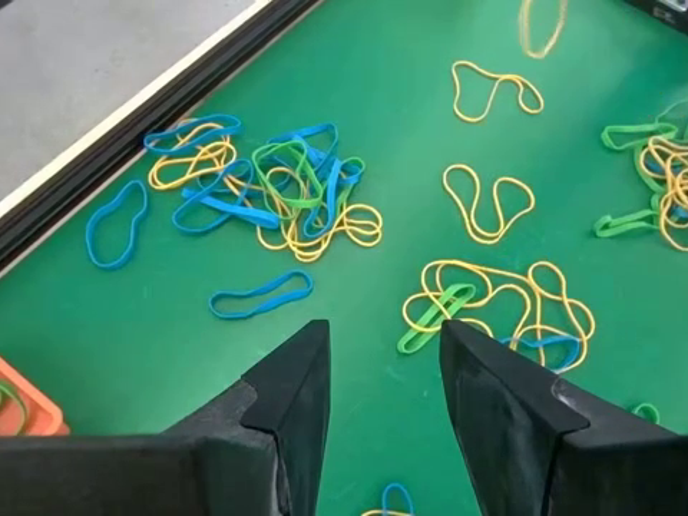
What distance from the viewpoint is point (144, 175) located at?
376 millimetres

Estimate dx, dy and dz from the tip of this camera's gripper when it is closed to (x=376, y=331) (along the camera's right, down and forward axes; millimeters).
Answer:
(14, 36, 241)

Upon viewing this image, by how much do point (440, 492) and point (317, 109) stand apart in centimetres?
33.0

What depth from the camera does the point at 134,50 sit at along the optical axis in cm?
148.1

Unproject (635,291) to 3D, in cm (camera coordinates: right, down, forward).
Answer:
(24.9, 2.9, 39.3)

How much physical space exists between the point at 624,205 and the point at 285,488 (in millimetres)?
462

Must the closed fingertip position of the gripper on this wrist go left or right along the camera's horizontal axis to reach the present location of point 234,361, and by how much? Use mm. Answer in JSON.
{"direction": "left", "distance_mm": 88}

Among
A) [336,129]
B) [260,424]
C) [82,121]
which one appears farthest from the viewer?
[82,121]

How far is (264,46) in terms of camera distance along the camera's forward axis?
0.453m

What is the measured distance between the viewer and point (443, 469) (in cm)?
31.7

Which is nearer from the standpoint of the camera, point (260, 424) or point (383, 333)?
point (260, 424)

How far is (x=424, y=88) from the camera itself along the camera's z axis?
0.455 metres

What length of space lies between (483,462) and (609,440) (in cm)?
3.0

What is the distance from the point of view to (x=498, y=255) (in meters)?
0.390

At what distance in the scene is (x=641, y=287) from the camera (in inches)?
15.57

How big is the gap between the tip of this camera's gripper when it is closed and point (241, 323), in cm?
24.7

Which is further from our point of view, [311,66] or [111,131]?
[311,66]

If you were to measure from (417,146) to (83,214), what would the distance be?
0.937 ft

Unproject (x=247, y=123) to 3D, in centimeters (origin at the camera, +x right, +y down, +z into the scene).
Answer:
(-8.6, -11.9, 41.1)

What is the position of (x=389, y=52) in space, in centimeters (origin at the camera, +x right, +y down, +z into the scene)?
(4.5, -20.8, 46.9)

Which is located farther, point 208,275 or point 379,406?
point 208,275

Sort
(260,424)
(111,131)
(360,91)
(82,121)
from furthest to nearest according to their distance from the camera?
(82,121) > (360,91) > (111,131) > (260,424)

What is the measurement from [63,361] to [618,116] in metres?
0.544

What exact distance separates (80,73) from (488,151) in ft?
4.748

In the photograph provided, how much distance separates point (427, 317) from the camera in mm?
355

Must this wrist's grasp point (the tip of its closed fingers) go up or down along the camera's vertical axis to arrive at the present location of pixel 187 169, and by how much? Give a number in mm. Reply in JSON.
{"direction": "up", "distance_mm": 93}

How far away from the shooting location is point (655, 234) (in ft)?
1.379
